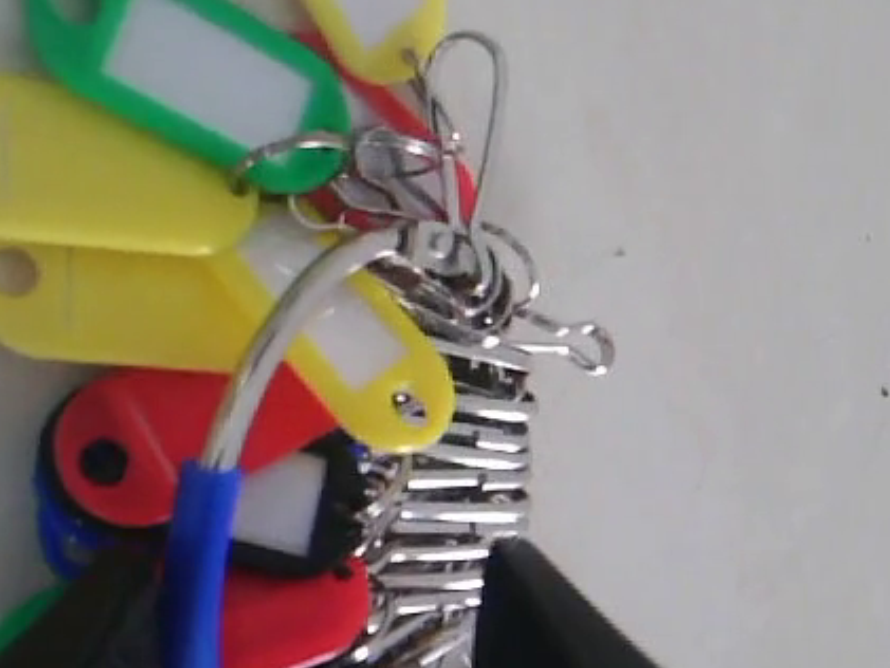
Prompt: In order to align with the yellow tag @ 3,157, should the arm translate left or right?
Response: left

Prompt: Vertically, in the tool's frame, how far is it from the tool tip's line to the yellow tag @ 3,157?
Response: up: 1.9 inches

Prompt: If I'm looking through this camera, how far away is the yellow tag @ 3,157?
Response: around 4.9 inches

